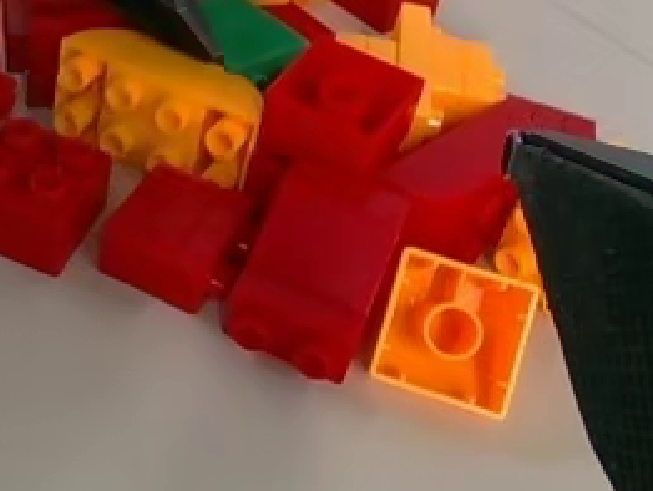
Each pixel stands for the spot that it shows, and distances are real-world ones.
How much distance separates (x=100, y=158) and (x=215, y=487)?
0.281 feet

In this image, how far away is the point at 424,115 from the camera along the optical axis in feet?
0.916

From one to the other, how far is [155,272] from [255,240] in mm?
25

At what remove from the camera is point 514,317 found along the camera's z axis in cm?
23.4

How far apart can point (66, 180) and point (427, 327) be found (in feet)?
0.299

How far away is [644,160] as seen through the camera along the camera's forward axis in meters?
0.092

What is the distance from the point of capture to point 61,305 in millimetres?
235

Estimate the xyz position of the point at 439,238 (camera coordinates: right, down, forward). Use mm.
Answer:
(27, -3, 256)

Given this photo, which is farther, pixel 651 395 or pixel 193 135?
pixel 193 135

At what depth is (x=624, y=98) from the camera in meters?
0.361

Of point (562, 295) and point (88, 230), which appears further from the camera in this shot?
point (88, 230)

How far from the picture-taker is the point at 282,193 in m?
0.238

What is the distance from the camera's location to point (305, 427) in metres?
0.228

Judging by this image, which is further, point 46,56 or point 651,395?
point 46,56

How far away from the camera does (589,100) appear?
0.356 m

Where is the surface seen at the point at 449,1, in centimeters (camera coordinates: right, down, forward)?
(4.8, -9.6, 39.3)

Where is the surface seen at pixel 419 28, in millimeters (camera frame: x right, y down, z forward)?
(28, -66, 305)

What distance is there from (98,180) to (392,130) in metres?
0.074

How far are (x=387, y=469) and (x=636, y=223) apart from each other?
14.8 cm

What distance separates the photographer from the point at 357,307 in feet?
0.762
